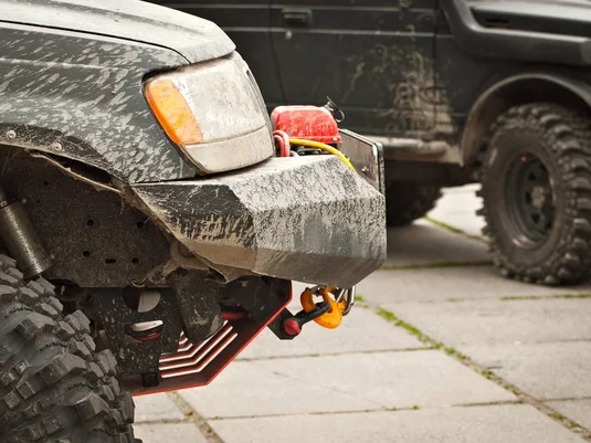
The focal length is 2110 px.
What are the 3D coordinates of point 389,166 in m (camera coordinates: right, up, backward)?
(0.57, 0.34, -12.84)

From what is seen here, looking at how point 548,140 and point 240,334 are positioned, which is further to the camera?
point 548,140

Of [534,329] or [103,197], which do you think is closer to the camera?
[103,197]

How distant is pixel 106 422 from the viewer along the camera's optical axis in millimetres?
4941

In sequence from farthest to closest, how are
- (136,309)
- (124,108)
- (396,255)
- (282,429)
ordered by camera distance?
(396,255), (282,429), (136,309), (124,108)

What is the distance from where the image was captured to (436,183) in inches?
525

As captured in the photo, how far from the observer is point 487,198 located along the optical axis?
484 inches

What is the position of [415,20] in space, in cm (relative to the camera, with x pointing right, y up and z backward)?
(69, 116, -1214)

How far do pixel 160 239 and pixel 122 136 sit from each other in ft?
2.45

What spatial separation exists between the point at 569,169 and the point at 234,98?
5900 mm

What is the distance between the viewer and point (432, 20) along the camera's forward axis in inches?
477

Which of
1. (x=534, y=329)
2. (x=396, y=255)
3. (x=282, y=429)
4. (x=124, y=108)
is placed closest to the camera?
(x=124, y=108)

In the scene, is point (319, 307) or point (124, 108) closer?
point (124, 108)

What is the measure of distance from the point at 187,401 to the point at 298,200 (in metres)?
3.08

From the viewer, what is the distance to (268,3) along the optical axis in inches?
498

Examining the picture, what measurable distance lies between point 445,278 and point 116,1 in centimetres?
668

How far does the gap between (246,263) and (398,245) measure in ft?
28.4

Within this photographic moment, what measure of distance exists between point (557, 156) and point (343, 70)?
168 centimetres

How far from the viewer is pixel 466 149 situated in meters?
12.2

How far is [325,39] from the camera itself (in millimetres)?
12522

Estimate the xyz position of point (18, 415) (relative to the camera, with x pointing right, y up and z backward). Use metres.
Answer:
(-0.63, -0.44, -4.78)

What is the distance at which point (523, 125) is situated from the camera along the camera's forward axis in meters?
11.7

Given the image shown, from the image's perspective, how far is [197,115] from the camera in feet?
17.1
